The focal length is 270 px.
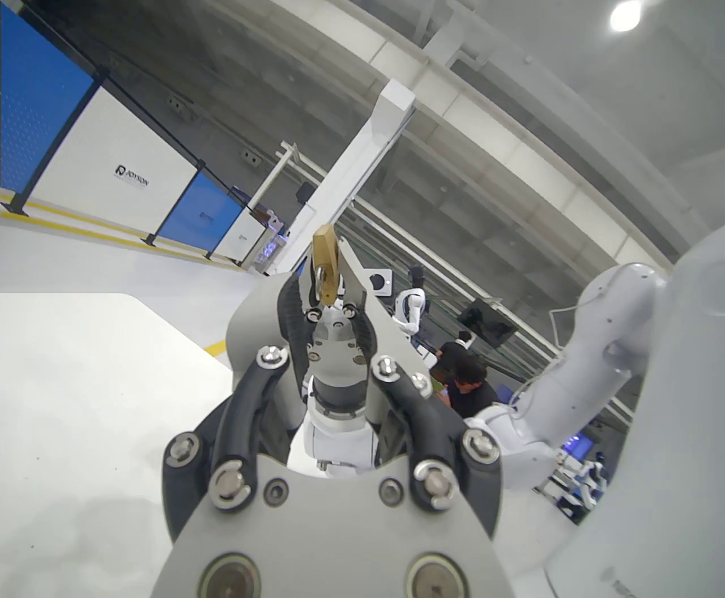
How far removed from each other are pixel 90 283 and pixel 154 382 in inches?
71.75

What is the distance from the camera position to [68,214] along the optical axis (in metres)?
2.072

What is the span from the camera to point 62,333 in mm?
373

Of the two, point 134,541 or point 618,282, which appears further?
point 618,282

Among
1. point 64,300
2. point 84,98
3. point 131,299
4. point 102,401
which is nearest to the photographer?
point 102,401

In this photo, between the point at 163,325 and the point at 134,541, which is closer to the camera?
the point at 134,541

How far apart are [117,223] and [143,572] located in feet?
10.955

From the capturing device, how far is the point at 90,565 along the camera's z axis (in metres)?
0.189

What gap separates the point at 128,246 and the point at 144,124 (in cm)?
112.1

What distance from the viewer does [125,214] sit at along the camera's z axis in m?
2.610

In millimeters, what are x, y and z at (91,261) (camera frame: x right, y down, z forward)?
(-1823, -294, 1867)

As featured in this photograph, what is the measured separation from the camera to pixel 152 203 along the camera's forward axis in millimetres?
2835

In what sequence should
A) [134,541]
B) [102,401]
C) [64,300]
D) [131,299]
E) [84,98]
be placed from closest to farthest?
[134,541], [102,401], [64,300], [131,299], [84,98]

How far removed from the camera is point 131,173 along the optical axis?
2362 millimetres

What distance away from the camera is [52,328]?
1.203ft

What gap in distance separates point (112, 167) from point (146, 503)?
2905 mm

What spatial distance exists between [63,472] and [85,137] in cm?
262.5

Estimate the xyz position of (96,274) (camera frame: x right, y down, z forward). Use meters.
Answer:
(-1.704, -0.191, 1.788)

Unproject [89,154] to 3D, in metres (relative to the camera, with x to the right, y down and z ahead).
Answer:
(-1.936, -1.125, 1.911)

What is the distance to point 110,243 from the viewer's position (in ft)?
7.620

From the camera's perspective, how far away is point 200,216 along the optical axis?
12.298 feet

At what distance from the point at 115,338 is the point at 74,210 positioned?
261.3 centimetres

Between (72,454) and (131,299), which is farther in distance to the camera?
(131,299)
